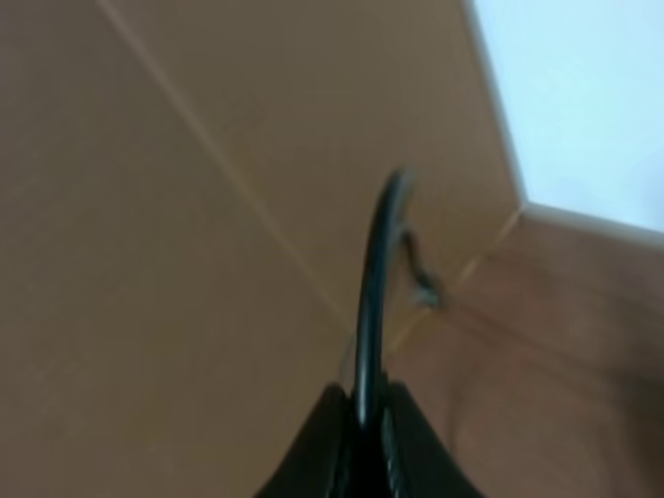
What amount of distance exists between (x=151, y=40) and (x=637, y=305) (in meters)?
0.354

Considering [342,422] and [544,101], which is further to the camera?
[544,101]

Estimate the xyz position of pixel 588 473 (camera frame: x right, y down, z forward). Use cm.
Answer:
(15.2, 13.3, 25.3)

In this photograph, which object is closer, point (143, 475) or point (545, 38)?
point (143, 475)

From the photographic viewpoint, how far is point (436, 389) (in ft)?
1.116

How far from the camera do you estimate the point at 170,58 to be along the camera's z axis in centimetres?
23.2

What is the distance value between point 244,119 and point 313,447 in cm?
22.6

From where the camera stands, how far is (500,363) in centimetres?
33.2

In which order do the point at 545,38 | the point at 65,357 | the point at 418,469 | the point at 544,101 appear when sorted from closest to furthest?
the point at 418,469 → the point at 65,357 → the point at 545,38 → the point at 544,101

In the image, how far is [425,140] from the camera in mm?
343

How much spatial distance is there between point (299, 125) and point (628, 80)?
22.2 centimetres

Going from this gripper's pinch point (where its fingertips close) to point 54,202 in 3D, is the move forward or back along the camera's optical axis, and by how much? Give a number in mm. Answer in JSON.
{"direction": "forward", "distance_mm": 129}

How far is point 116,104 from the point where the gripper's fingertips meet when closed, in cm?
20.0

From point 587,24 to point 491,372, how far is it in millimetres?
251

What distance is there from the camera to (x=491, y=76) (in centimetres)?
36.3

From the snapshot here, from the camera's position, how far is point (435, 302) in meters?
0.403

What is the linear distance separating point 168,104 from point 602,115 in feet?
0.974

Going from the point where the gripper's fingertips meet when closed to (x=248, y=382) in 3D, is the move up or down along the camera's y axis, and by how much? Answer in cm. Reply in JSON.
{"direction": "down", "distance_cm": 5.9}

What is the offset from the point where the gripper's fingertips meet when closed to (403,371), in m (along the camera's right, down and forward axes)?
(0.053, 0.067, 0.272)

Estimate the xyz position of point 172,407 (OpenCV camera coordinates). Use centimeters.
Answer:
(-10.0, 10.0, 29.0)

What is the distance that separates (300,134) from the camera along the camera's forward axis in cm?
28.5

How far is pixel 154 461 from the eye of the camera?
29.4 cm

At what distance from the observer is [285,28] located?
0.259 m

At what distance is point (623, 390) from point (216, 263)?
0.271m

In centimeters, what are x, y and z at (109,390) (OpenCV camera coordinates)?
(-12.7, 8.1, 26.6)

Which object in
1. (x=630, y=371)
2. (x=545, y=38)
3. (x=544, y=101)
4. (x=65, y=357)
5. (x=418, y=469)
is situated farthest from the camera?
(x=544, y=101)

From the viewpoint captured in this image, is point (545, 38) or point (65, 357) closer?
point (65, 357)
